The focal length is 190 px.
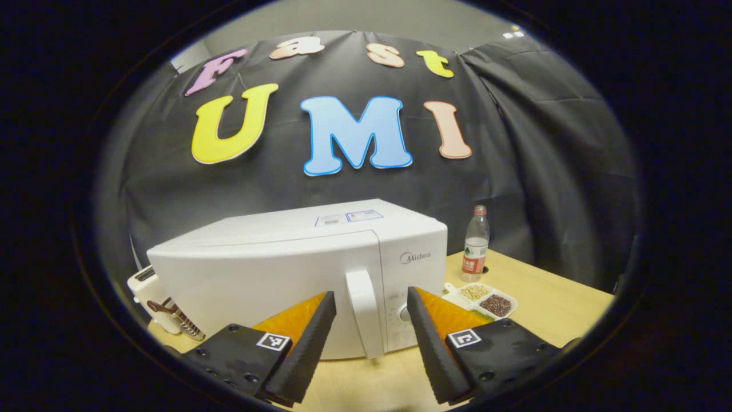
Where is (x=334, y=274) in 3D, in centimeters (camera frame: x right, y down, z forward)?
(-3.0, 7.2, 16.6)

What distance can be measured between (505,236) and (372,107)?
0.882 meters

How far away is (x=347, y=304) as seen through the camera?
17.3 centimetres

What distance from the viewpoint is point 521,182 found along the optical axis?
0.730 metres

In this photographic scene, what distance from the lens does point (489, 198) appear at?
0.682 metres

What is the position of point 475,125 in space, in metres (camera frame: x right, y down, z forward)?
(0.532, -0.460, 0.686)

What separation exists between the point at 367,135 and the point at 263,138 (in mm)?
344

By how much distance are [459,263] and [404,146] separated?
0.497 metres

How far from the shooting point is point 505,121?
70.1cm

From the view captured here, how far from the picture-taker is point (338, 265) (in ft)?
0.539

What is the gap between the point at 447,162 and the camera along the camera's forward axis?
64.2 centimetres

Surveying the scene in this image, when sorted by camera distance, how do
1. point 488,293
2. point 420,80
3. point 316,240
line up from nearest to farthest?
point 316,240 → point 488,293 → point 420,80

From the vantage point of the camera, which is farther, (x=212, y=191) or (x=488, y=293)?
(x=212, y=191)

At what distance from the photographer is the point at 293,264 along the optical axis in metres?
0.155

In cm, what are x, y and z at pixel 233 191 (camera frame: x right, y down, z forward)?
(-41.5, -6.1, 46.1)

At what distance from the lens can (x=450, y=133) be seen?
0.650 m

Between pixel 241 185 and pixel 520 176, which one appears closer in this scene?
pixel 241 185

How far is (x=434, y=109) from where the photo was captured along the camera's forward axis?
62.8 cm

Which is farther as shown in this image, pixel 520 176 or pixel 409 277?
pixel 520 176

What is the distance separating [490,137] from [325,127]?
2.604ft

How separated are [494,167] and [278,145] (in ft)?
2.986

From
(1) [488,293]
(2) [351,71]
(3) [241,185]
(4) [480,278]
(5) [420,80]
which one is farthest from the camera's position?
(5) [420,80]

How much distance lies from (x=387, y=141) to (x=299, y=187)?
33.8 cm
